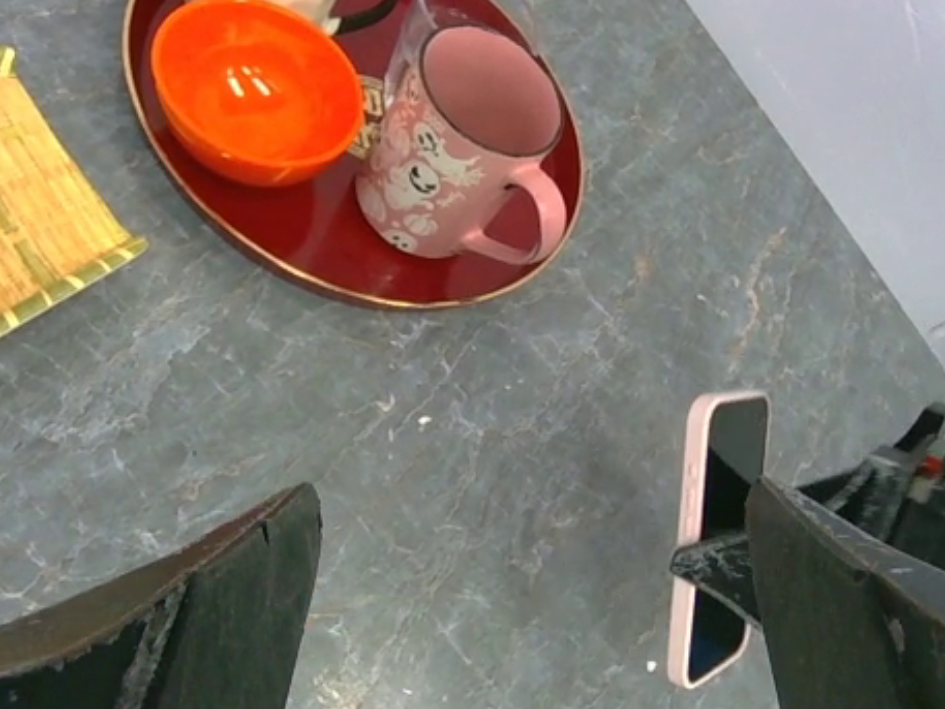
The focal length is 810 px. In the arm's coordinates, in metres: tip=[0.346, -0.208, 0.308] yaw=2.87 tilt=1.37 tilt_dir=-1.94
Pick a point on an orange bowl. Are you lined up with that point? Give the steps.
Orange bowl: at (261, 98)
Where the gripper would land if lowered vertically: (260, 681)
Gap right in the picture ≈ -0.055 m
Gap up in the picture ≈ 0.312 m
Picture right, in the arm's axes = (cos(yaw), sin(yaw)) = (cos(2.87), sin(2.87)) = (-0.963, 0.268)
Picture up, in the arm's axes = (-sin(yaw), cos(yaw)) = (-0.268, -0.963)
Move = gap right * picture right + gap up * picture up = -0.055 * (-0.963, 0.268) + 0.312 * (-0.268, -0.963) = (-0.031, -0.315) m
New position = tip + move = (0.346, -0.208) + (-0.031, -0.315) = (0.315, -0.523) m
Distance to move = sqrt((-0.031)^2 + (-0.315)^2) = 0.317 m
Lined up (within 0.02 m)? 0.317 >= 0.02, so no
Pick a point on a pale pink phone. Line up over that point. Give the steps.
Pale pink phone: at (728, 422)
Where the gripper would land if lowered vertically: (260, 681)
Gap right in the picture ≈ 0.187 m
Gap up in the picture ≈ 0.119 m
Picture right, in the arm's axes = (cos(yaw), sin(yaw)) = (cos(2.87), sin(2.87)) = (-0.963, 0.268)
Picture up, in the arm's axes = (-sin(yaw), cos(yaw)) = (-0.268, -0.963)
Move = gap right * picture right + gap up * picture up = 0.187 * (-0.963, 0.268) + 0.119 * (-0.268, -0.963) = (-0.212, -0.064) m
New position = tip + move = (0.346, -0.208) + (-0.212, -0.064) = (0.134, -0.272) m
Distance to move = sqrt((-0.212)^2 + (-0.064)^2) = 0.221 m
Lined up before the move (within 0.02 m)? 0.221 >= 0.02, so no
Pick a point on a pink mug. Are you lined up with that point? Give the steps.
Pink mug: at (472, 125)
Where the gripper would land if lowered vertically: (260, 681)
Gap right in the picture ≈ 0.046 m
Gap up in the picture ≈ 0.263 m
Picture right, in the arm's axes = (cos(yaw), sin(yaw)) = (cos(2.87), sin(2.87)) = (-0.963, 0.268)
Picture up, in the arm's axes = (-sin(yaw), cos(yaw)) = (-0.268, -0.963)
Move = gap right * picture right + gap up * picture up = 0.046 * (-0.963, 0.268) + 0.263 * (-0.268, -0.963) = (-0.115, -0.241) m
New position = tip + move = (0.346, -0.208) + (-0.115, -0.241) = (0.231, -0.449) m
Distance to move = sqrt((-0.115)^2 + (-0.241)^2) = 0.267 m
Lined up (within 0.02 m)? 0.267 >= 0.02, so no
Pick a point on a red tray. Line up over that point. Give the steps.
Red tray: at (307, 232)
Where the gripper would land if lowered vertically: (260, 681)
Gap right in the picture ≈ -0.013 m (as if seen from straight overhead; perspective puts the point's pixel right of the landing spot)
Gap up in the picture ≈ 0.251 m
Picture right, in the arm's axes = (cos(yaw), sin(yaw)) = (cos(2.87), sin(2.87)) = (-0.963, 0.268)
Picture up, in the arm's axes = (-sin(yaw), cos(yaw)) = (-0.268, -0.963)
Move = gap right * picture right + gap up * picture up = -0.013 * (-0.963, 0.268) + 0.251 * (-0.268, -0.963) = (-0.055, -0.245) m
New position = tip + move = (0.346, -0.208) + (-0.055, -0.245) = (0.291, -0.453) m
Distance to move = sqrt((-0.055)^2 + (-0.245)^2) = 0.251 m
Lined up before the move (within 0.02 m)? 0.251 >= 0.02, so no
